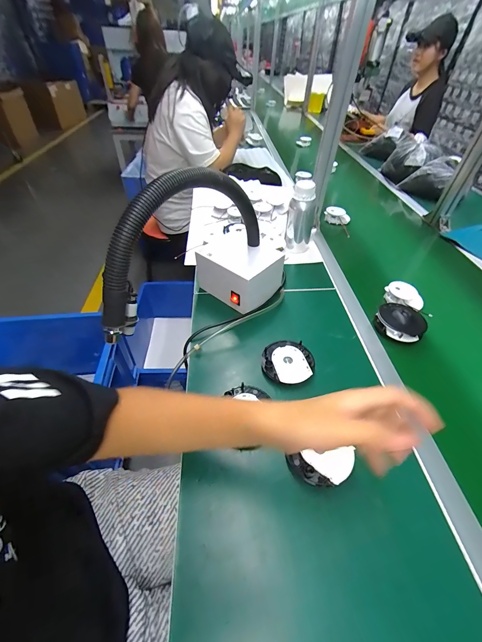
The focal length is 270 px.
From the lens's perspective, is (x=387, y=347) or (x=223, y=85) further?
(x=223, y=85)

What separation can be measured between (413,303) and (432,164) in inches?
32.03

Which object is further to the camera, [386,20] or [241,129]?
[386,20]

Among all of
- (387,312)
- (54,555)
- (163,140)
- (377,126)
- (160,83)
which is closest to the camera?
(54,555)

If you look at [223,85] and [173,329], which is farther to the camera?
[173,329]

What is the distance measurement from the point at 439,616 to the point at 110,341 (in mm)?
511

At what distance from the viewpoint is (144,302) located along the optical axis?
1.431 meters

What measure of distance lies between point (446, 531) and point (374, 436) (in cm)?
26.8

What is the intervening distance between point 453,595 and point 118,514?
481mm

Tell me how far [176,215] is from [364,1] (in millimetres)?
902

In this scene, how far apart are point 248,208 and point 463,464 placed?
853mm

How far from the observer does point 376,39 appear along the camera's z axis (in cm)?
150.1

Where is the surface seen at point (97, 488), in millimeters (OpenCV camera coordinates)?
(-268, 314, 513)

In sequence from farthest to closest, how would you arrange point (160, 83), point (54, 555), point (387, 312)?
point (160, 83) > point (387, 312) > point (54, 555)

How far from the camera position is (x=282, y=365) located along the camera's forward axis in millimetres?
502

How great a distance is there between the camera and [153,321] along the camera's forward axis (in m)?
1.509

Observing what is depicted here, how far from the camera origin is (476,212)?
168.4 centimetres

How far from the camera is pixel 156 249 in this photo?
1610 millimetres

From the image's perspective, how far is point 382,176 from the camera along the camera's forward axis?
4.233 ft

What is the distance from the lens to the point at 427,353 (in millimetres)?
819

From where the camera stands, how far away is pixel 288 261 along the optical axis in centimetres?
76.1

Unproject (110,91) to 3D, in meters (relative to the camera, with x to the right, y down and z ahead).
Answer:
(-1.028, -1.807, 2.154)

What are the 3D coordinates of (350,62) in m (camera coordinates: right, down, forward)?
(0.256, -0.602, 0.636)
